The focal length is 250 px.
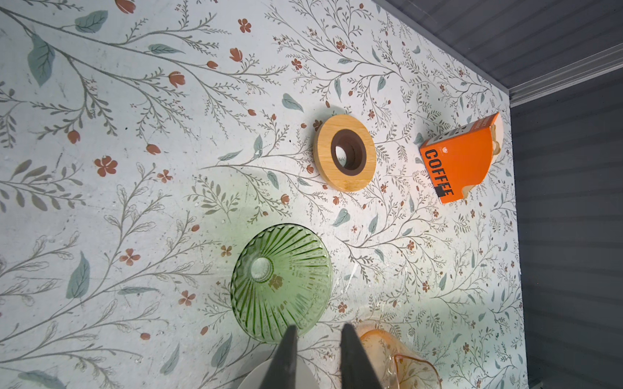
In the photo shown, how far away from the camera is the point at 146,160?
0.794ft

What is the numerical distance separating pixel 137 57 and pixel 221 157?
0.116 m

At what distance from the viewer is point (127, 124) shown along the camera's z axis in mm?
238

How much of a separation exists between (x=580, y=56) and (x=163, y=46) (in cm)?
87.3

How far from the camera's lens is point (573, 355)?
21.87 inches

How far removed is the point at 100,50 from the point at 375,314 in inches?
16.90

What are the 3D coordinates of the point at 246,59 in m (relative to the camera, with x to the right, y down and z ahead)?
(-0.078, -0.153, 0.303)

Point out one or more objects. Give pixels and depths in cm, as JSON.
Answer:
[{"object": "green dripper", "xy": [281, 283], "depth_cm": 27.5}, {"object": "table", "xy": [81, 169], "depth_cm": 21.9}]

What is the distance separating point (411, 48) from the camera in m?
0.466

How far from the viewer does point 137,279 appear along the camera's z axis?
22.8 centimetres

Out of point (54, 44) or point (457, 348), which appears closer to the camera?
point (54, 44)

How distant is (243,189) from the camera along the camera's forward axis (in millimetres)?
285

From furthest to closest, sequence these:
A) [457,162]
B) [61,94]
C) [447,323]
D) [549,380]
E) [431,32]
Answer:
[549,380]
[431,32]
[447,323]
[457,162]
[61,94]

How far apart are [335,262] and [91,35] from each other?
34.0cm

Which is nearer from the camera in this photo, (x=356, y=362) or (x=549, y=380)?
(x=356, y=362)

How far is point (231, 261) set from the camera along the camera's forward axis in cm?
27.1

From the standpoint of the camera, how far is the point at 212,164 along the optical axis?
0.889 feet

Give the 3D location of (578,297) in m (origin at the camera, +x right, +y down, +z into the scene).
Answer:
(0.633, 0.228, 0.558)
